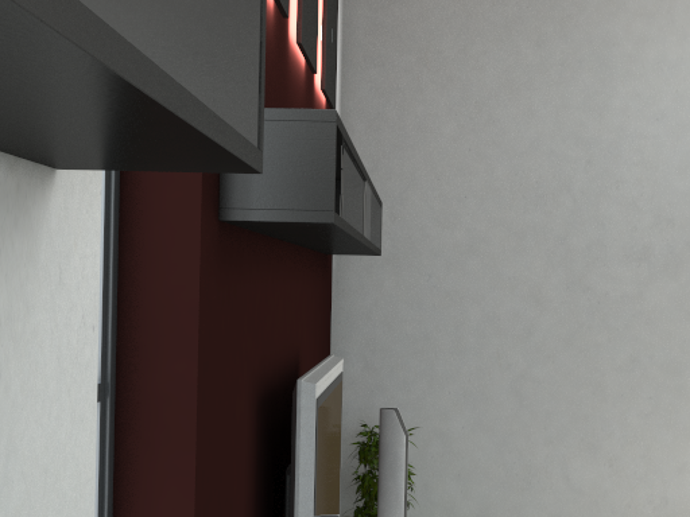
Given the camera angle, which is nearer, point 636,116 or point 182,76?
point 182,76

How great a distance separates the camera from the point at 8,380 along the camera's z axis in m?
1.61

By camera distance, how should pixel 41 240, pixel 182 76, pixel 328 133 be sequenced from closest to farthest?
pixel 182 76 → pixel 41 240 → pixel 328 133

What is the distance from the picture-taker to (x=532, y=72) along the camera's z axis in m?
7.13

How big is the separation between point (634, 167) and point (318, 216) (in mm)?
4319

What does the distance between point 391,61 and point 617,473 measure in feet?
9.24

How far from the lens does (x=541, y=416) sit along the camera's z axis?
279 inches

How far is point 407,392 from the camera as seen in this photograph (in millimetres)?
7133

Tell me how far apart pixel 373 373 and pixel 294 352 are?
6.77ft

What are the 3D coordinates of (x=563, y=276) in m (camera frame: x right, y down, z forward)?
(1.31, 0.11, 7.09)

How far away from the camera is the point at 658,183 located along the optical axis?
706 centimetres

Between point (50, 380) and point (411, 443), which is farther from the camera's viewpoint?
point (411, 443)

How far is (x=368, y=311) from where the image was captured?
23.5ft

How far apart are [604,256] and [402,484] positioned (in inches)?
76.1

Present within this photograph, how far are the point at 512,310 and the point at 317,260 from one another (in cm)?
152

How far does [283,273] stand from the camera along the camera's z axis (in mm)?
4689

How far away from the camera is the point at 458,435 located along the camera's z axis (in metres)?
7.11

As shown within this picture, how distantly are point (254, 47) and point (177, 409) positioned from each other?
1450mm

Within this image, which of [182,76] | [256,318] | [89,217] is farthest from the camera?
[256,318]

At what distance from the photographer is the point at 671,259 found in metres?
7.05

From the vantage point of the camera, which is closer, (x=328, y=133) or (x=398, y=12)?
(x=328, y=133)

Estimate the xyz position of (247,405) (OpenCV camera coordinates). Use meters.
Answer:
(-0.31, 0.47, 3.78)

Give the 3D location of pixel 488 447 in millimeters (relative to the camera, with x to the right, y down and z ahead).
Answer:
(860, 1134, 7093)
